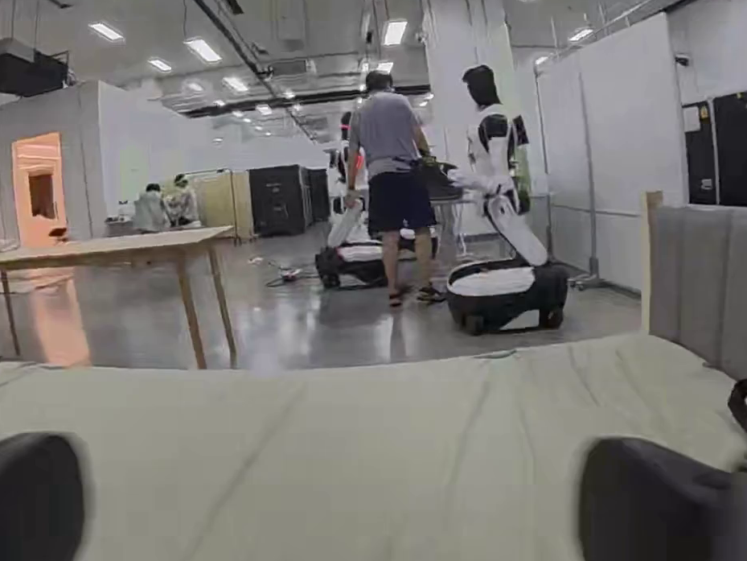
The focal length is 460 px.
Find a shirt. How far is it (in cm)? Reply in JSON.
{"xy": [383, 125], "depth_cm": 310.6}
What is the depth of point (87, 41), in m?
7.585
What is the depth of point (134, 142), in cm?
742.4
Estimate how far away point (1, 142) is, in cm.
655.8
